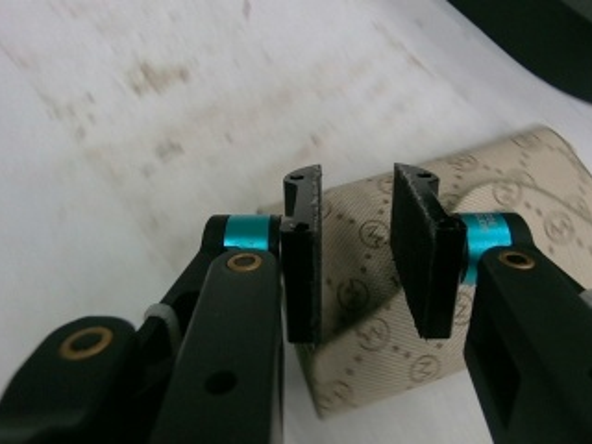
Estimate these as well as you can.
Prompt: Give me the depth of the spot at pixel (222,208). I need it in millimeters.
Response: Around 136 mm

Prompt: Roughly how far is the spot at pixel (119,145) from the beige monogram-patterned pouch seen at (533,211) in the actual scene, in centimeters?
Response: Around 13.4 cm

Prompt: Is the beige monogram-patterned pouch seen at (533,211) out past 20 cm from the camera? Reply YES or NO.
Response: NO

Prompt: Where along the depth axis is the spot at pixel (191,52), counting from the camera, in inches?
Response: Around 6.1 in

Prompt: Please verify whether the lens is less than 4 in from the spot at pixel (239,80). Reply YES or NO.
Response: NO

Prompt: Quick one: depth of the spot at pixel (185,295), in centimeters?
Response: Around 7.8 cm

